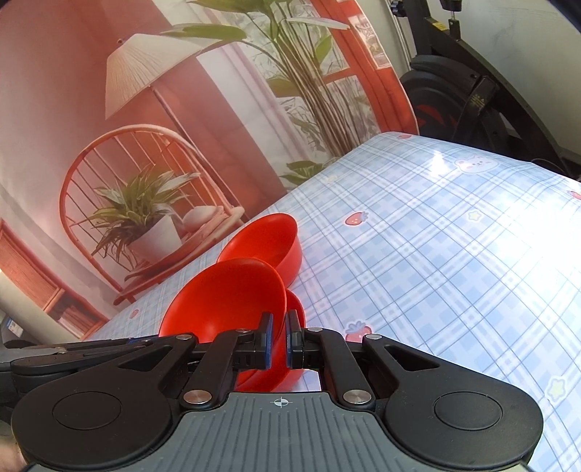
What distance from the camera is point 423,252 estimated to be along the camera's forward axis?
9.35 inches

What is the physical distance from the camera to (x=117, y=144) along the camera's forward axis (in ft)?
1.541

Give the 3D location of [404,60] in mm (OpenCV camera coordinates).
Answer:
(470, -721, 741)

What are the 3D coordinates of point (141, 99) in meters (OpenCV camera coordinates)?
(-0.279, -0.313, 0.435)

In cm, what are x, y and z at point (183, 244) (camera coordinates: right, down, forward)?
(-23.3, -2.3, 63.5)

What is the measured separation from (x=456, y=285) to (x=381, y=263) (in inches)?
3.26

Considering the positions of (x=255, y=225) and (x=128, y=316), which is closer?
(x=255, y=225)

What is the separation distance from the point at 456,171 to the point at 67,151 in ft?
2.374

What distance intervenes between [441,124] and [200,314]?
76.1 centimetres

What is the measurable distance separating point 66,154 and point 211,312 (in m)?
0.550

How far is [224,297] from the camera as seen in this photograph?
0.680 feet

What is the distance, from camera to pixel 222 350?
0.263 feet

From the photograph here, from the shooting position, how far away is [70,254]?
1.857 ft

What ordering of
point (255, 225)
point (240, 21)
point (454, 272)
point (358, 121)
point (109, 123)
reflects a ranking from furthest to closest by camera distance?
point (358, 121), point (109, 123), point (240, 21), point (255, 225), point (454, 272)

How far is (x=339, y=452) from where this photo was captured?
0.129 ft

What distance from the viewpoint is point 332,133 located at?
58.2 centimetres

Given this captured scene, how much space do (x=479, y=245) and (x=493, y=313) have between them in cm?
7.3

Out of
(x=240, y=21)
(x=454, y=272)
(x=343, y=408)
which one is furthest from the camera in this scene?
(x=240, y=21)

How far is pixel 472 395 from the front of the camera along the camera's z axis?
1.87 inches

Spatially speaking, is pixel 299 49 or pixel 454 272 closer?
pixel 454 272

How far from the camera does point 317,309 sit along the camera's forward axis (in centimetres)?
26.5

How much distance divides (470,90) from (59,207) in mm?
1000
